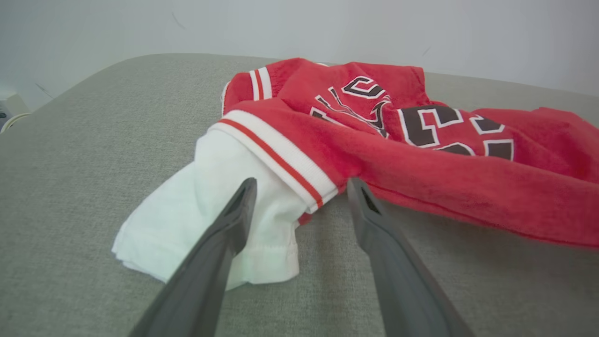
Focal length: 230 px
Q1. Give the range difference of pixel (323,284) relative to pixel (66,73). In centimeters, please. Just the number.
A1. -40.7

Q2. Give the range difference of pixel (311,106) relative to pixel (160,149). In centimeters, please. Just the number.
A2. -2.9

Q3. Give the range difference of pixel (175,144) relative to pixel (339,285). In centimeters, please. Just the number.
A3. 6.1

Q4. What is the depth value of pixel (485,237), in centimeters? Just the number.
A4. 14.7

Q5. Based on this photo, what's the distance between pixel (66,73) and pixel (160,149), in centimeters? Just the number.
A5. 63.8

